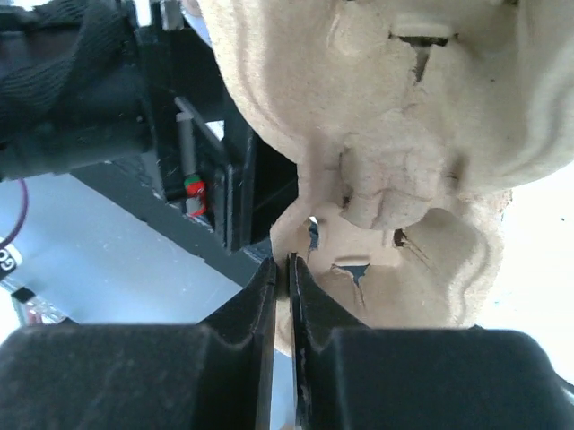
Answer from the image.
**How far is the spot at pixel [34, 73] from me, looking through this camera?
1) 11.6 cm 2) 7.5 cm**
1

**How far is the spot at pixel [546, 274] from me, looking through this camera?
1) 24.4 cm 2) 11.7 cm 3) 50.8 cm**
1

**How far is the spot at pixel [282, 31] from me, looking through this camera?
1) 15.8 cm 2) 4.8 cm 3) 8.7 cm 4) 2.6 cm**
3

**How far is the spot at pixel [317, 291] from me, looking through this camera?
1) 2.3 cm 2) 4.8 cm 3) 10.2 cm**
3

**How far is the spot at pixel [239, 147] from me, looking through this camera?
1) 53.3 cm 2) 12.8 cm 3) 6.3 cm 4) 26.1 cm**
2

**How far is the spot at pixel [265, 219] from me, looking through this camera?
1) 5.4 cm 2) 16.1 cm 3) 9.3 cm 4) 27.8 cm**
2

